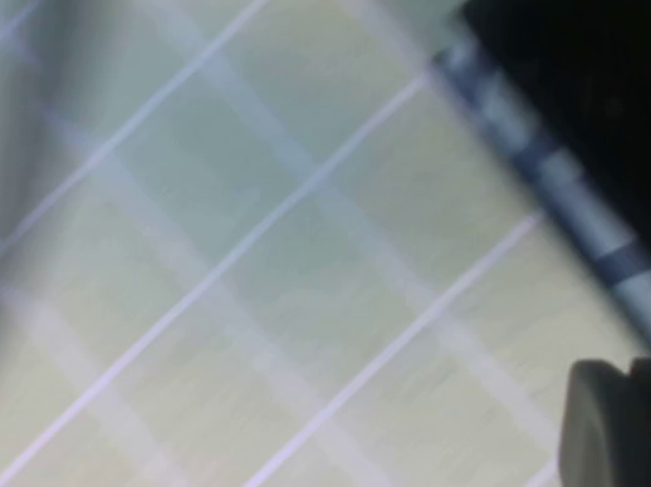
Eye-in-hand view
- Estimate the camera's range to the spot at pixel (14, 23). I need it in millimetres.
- It's about 234 mm away.
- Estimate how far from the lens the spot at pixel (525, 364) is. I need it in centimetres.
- 19.1 cm from the camera.
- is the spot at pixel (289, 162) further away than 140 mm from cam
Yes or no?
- yes
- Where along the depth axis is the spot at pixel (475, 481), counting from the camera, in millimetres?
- 188 mm, roughly.
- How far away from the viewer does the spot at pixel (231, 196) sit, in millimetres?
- About 213 mm from the camera.
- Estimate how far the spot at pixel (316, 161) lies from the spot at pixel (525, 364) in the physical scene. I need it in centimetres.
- Roughly 7.7 cm in a straight line.
